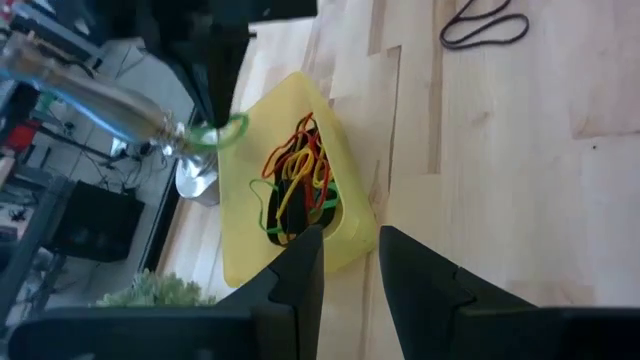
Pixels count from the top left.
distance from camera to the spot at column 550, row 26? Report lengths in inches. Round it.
It's 10 in away.

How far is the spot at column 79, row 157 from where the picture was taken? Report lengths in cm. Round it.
Roughly 359 cm.

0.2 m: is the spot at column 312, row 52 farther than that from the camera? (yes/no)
Yes

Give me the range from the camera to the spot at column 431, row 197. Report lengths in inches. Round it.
It's 10 in away.

